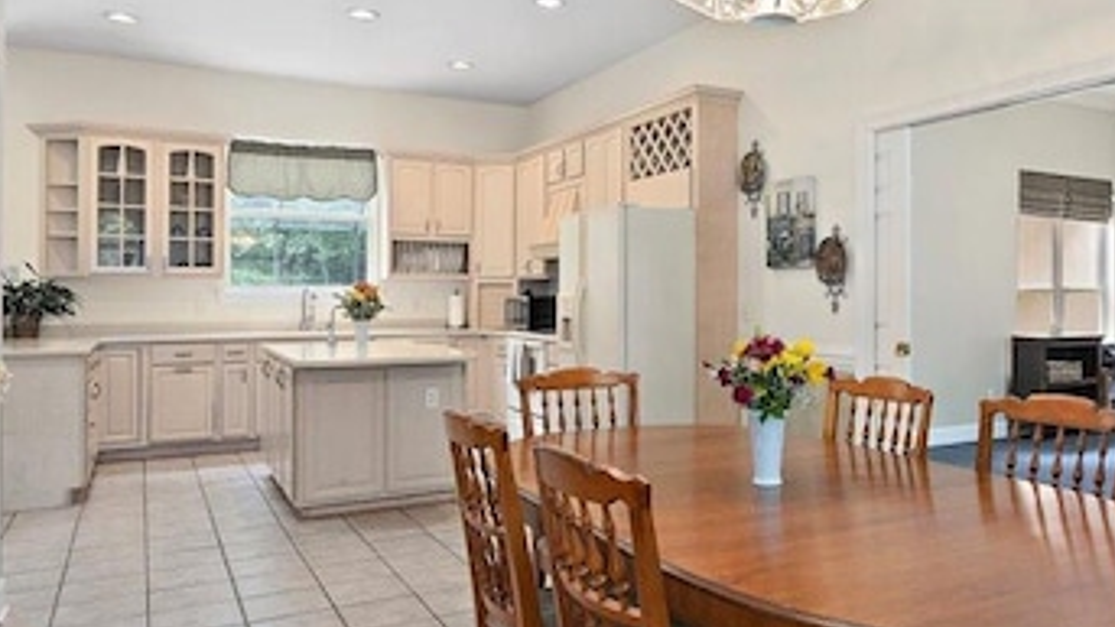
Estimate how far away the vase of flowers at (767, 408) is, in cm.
223.8
